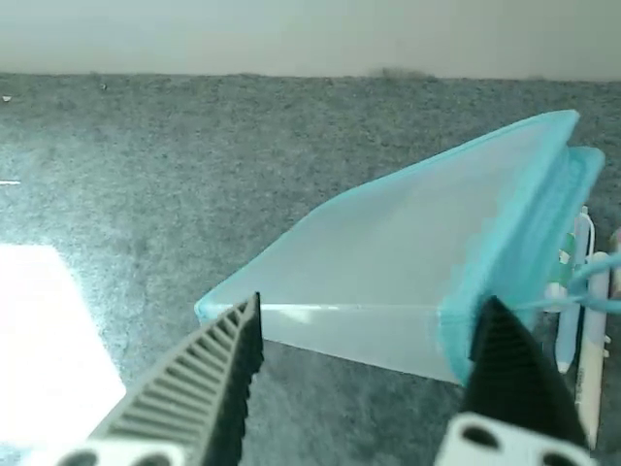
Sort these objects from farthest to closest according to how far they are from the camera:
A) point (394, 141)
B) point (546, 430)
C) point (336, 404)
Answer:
point (394, 141) → point (336, 404) → point (546, 430)

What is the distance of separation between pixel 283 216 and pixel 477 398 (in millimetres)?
257

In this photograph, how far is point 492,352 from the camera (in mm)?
96

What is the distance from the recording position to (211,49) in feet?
1.484

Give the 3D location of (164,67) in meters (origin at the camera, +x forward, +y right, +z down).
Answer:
(0.468, -0.155, -0.180)

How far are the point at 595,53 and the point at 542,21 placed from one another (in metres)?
0.061

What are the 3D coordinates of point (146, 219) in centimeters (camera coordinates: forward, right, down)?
(33.2, -12.4, -1.3)

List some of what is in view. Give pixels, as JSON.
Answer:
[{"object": "pouch", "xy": [408, 252]}]

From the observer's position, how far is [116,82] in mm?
436

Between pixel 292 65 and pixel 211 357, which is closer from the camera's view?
pixel 211 357

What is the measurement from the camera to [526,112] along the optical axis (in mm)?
380

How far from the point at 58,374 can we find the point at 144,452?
0.243 meters

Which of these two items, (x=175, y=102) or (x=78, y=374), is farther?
(x=175, y=102)

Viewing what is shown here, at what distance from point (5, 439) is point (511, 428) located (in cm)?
29.2

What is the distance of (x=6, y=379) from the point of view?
10.69 inches

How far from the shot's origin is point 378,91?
0.404 meters

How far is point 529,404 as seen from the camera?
3.19 inches

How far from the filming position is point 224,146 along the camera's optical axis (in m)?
0.373
